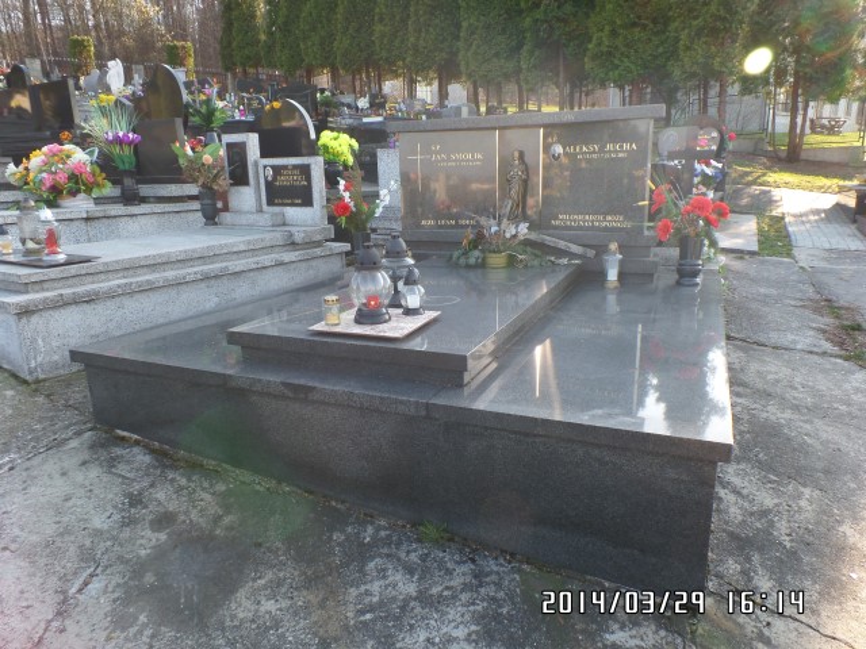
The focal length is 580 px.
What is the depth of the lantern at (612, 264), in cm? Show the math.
Edge pixels: (614, 241), (608, 286)
Physical span ~ 27.6 cm
Span in pixels = sqrt((614 - 608)**2 + (286 - 241)**2) = 45 px
Depth = focal length * physical span / span in pixels = 580 * 27.6 / 45 = 355.7 cm
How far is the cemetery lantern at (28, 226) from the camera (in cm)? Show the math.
Edge pixels: (26, 197), (33, 256)
Physical span ~ 32.3 cm
Span in pixels = sqrt((33 - 26)**2 + (256 - 197)**2) = 59 px
Depth = focal length * physical span / span in pixels = 580 * 32.3 / 59 = 317.5 cm
